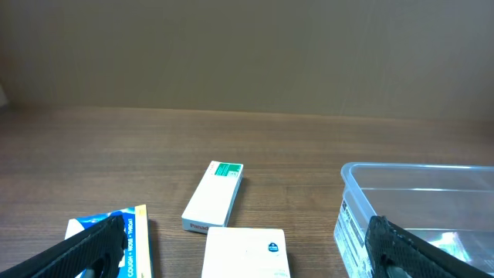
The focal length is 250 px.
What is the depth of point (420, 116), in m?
0.641
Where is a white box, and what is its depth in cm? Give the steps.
Location: (208, 209)
Opposite edges: (195, 191), (232, 203)
Size in the image = sqrt((232 - 195)**2 + (203 - 191)**2) = 39 px
Actual size ~ 5.1 cm
Depth = focal length * actual size / size in the image = 250 * 5.1 / 39 = 32.7 cm
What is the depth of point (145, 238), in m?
0.258
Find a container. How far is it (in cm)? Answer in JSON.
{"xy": [433, 198], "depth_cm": 29.7}
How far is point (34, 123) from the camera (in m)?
0.514
